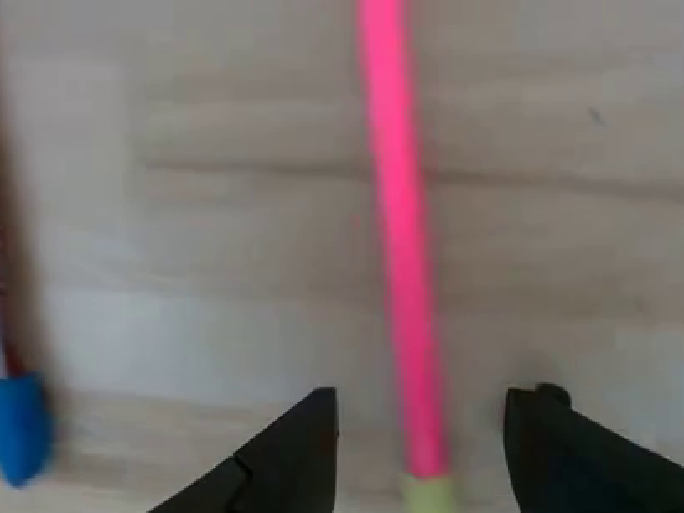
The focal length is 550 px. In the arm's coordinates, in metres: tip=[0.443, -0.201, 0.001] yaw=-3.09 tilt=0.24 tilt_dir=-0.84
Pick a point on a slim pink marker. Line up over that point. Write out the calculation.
Slim pink marker: pixel (394, 218)
Going straight down, the gripper lands at: (416, 396)
Offset right in the picture ≈ -0.004 m
Offset up in the picture ≈ 0.036 m
Picture right, in the arm's axes = (cos(yaw), sin(yaw)) = (cos(-3.09), sin(-3.09)) = (-0.999, -0.052)
Picture up, in the arm's axes = (-sin(yaw), cos(yaw)) = (0.052, -0.999)
Move = offset right × picture right + offset up × picture up = -0.004 × (-0.999, -0.052) + 0.036 × (0.052, -0.999) = (0.006, -0.036) m
New position = tip + move = (0.443, -0.201) + (0.006, -0.036) = (0.449, -0.237) m
Length of the move = √(0.006² + (-0.036)²) = 0.036 m
Lined up to begin with (within 0.02 m)? 0.036 ≥ 0.02, so no
